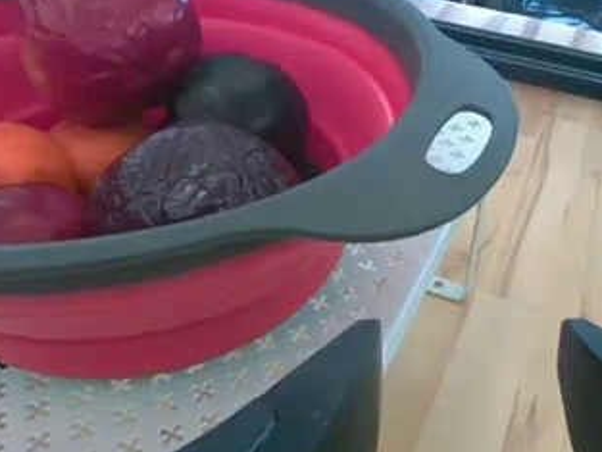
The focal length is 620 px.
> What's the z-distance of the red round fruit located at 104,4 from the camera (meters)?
Approximately 0.213 m
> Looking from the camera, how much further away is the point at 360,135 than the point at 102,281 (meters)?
Approximately 0.098 m
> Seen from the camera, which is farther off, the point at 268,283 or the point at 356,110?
The point at 356,110
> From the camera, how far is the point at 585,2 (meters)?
Approximately 2.421 m
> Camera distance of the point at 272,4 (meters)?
Approximately 0.263 m
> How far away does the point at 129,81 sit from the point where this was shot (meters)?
Approximately 0.217 m
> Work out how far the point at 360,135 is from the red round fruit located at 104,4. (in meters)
Approximately 0.092 m
